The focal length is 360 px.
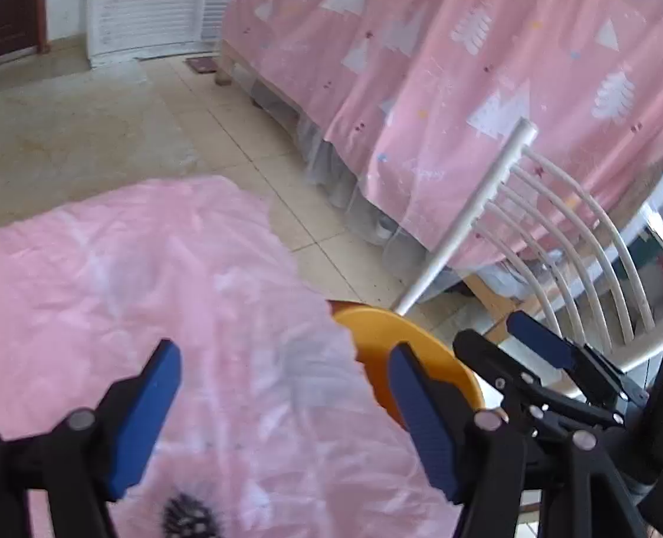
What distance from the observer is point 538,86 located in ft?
2.786

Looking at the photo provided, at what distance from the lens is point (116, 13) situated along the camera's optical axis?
4.949 ft

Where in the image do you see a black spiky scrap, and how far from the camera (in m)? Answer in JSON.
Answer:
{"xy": [193, 531], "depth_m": 0.135}

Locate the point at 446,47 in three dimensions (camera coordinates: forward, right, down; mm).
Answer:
(971, 392, -700)

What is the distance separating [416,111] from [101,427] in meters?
1.220

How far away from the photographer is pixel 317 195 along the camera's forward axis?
4.913 feet

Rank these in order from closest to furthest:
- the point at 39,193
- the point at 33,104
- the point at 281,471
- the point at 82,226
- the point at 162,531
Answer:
the point at 162,531, the point at 281,471, the point at 82,226, the point at 39,193, the point at 33,104

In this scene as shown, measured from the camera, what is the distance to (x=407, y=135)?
1138 millimetres

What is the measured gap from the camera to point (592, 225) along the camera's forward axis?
82.0cm

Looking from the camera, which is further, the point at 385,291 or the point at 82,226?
the point at 385,291

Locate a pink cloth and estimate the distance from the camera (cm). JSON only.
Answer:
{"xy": [42, 301], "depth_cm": 17.2}

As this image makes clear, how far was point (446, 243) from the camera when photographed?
576mm

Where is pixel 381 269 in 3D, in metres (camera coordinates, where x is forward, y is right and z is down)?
(1.361, 0.188, 0.002)

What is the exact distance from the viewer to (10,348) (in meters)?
0.148

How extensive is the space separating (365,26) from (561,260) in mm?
1033

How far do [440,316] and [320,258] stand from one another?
498 mm

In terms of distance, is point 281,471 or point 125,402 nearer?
point 125,402

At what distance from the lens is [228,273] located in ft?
0.777

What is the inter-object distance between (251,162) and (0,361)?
1.466 m
